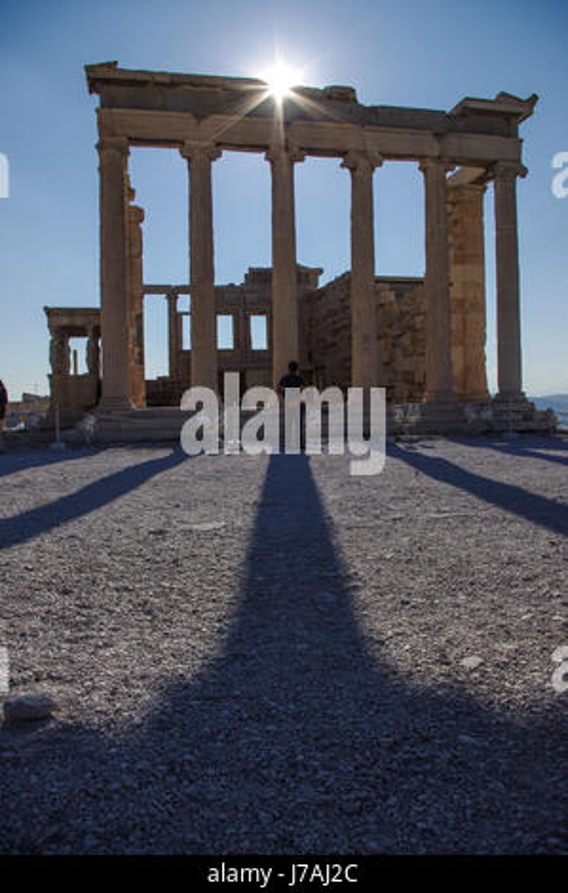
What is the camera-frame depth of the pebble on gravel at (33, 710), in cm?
201.4
